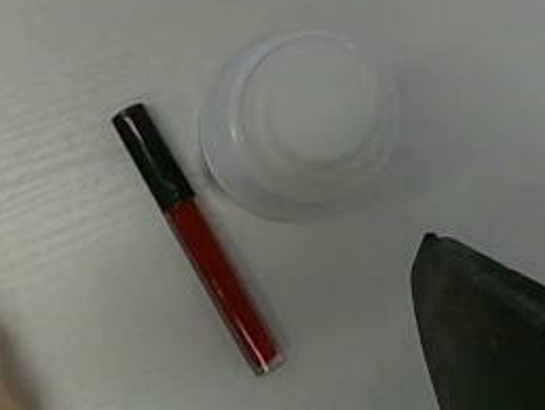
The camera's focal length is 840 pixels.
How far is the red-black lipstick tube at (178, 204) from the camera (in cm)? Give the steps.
Real span ≈ 10.3 cm
Edge pixels: (126, 111), (272, 371)
Span in pixels = √((272 − 126)² + (371 − 111)²) = 298 px
Distance = focal length × real span ÷ span in pixels = 840 × 10.3 ÷ 298 = 29.0 cm
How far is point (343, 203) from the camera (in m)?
0.295
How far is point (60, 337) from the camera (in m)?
0.296
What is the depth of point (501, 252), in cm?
29.3
